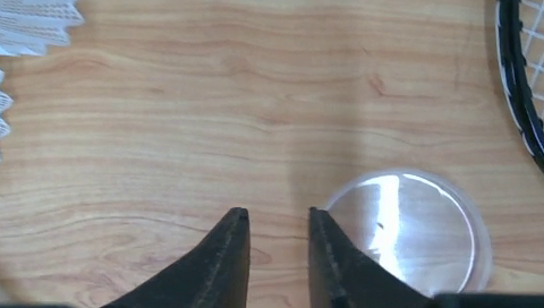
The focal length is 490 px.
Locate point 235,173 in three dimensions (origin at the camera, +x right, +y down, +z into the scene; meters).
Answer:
(-0.014, 0.008, 0.187)

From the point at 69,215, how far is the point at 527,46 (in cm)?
18.2

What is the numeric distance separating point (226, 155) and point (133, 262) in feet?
0.191

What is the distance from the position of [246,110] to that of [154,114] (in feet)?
0.117

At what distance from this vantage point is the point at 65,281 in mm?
200

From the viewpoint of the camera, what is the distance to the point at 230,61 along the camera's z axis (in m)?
0.183

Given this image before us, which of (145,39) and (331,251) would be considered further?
(145,39)

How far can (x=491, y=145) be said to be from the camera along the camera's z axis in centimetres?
17.5

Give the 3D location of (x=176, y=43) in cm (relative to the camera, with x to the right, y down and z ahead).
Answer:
(-3.6, -4.1, 18.4)

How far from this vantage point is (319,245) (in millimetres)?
110

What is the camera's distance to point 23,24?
184mm

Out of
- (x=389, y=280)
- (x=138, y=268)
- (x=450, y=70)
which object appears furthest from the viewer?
(x=138, y=268)

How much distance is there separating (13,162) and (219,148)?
0.279 ft

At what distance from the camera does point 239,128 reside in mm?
185

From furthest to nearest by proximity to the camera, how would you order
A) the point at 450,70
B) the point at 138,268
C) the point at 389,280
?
the point at 138,268 > the point at 450,70 > the point at 389,280

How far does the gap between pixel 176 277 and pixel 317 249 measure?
0.033 metres

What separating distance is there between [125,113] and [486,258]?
14.8 centimetres

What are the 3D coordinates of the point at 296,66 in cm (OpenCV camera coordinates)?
(0.9, -3.2, 18.0)

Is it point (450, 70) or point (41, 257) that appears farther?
point (41, 257)

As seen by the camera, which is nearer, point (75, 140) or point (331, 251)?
point (331, 251)

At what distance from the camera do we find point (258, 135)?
0.184m

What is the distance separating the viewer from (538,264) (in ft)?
0.582

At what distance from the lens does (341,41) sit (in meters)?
0.177
